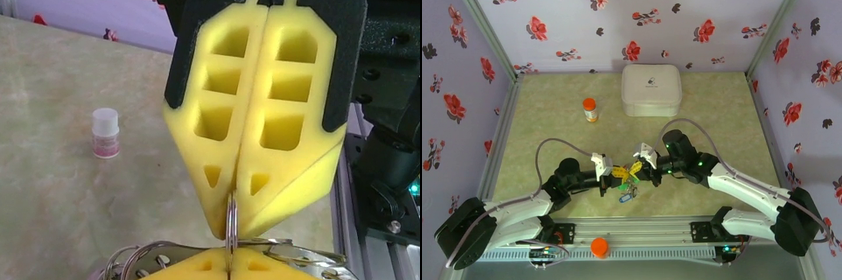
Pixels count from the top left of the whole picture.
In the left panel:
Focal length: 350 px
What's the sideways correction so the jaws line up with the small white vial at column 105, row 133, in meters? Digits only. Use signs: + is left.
0.135
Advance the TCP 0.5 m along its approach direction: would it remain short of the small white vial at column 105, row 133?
No.
